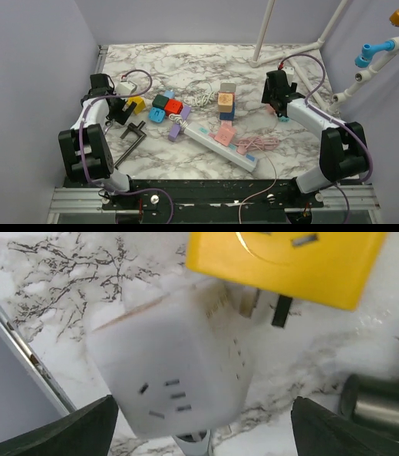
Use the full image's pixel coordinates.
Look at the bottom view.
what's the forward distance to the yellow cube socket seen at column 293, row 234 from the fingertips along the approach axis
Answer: around 0.005 m
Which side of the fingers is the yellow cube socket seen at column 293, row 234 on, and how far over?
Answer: right: 0.028 m
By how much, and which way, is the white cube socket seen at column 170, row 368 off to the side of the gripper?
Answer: left: 0.013 m
